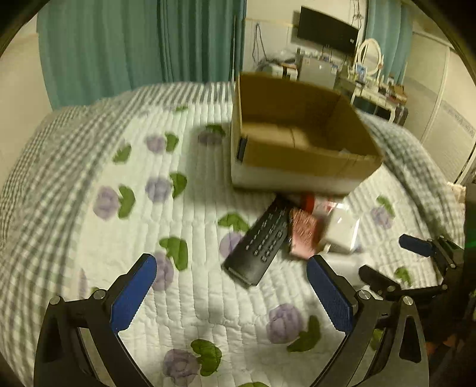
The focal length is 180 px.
[request] Can the hand, opened 0.02 metres, get around the black remote control near [252, 257]? Return a boolean.
[reply] false
[request] So how far is the cardboard box near [298, 136] from the black remote control near [252, 257], in m?
[reply] 0.268 metres
[request] Depth estimate for the black remote control near [252, 257], please. (Unit: m)
[reply] 0.194 metres
